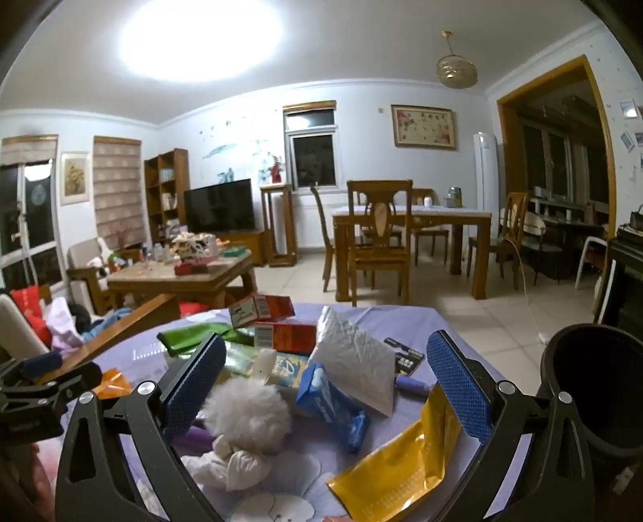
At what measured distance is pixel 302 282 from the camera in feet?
8.709

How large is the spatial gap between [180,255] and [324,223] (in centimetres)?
134.6

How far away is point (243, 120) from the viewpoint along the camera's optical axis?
10.530 ft

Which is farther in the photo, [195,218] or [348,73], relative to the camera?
[195,218]

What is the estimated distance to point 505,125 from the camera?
249.7 cm

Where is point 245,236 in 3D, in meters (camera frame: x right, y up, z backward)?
(-1.024, 0.432, -3.158)

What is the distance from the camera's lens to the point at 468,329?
4.909 feet

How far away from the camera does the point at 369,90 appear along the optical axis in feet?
9.552

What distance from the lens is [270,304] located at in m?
0.218

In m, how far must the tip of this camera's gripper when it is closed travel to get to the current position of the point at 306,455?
0.110

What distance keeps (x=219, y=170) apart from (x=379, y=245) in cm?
302.9

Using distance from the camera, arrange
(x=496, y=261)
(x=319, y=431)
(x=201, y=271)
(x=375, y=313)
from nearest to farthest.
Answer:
(x=319, y=431)
(x=375, y=313)
(x=201, y=271)
(x=496, y=261)

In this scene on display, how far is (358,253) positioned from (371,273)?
931 millimetres

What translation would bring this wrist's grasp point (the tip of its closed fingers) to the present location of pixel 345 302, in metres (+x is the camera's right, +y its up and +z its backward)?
(0.192, -0.245, -1.974)

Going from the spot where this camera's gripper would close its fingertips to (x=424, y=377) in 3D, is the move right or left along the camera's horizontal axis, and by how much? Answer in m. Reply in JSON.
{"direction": "right", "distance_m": 0.106}

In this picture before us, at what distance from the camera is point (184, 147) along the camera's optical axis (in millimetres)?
3378

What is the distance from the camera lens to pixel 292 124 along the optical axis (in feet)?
10.718

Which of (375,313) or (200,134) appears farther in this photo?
(200,134)

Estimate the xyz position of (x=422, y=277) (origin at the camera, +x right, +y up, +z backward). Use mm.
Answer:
(1074, -89, -2553)

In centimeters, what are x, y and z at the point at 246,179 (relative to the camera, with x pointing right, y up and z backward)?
(-105.5, 122.6, -315.2)

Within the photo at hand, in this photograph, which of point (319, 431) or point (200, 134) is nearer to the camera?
point (319, 431)

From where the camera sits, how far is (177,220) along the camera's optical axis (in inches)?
134.21

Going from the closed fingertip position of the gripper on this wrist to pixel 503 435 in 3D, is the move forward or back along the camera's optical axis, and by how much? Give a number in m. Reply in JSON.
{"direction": "back", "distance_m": 0.087}

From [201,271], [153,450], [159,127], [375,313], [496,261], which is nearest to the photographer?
[153,450]

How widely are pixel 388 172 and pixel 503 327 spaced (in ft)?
8.536

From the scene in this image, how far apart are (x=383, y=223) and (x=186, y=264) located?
1.432 metres

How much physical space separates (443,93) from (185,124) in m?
4.225
